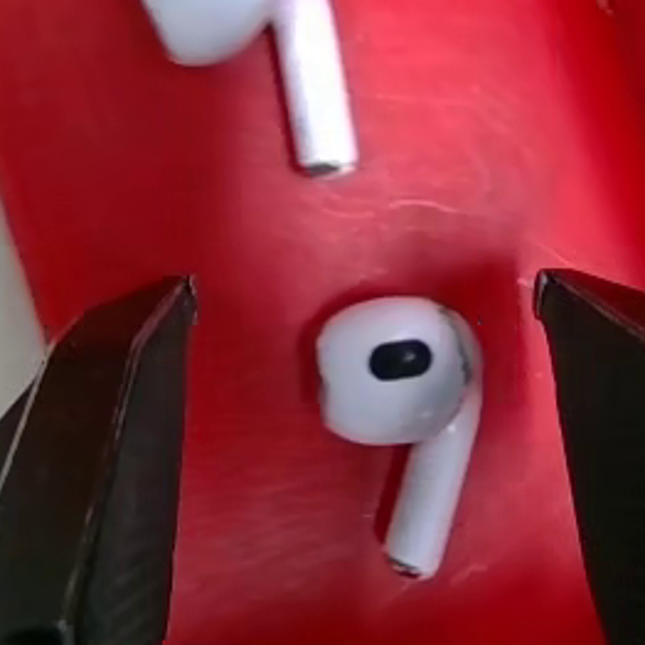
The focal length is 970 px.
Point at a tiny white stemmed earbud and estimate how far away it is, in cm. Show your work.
Pixel: (400, 355)
Opposite edges: (400, 299), (400, 569)
Span in pixels = 569 - 299 = 270 px
Actual span ~ 3.0 cm
Depth = focal length * actual span / span in pixels = 970 * 3.0 / 270 = 10.8 cm
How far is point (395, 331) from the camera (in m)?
0.101
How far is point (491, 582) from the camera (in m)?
0.111
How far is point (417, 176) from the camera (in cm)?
11.2
